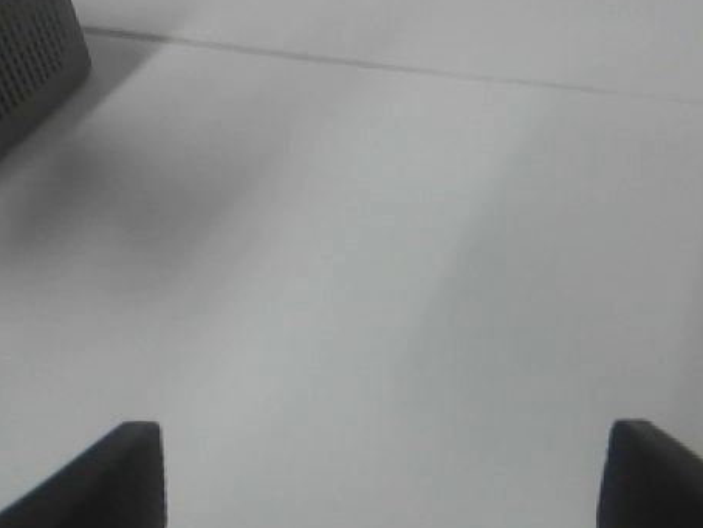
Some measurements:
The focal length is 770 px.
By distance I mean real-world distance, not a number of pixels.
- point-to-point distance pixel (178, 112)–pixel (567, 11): 0.399 metres
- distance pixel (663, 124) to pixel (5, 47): 0.563 metres
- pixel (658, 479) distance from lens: 0.098 metres
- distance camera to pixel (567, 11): 0.784 metres
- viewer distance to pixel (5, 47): 0.688 metres
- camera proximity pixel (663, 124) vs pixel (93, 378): pixel (93, 378)
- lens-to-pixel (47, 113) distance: 0.744 metres
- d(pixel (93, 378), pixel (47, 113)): 0.337 metres
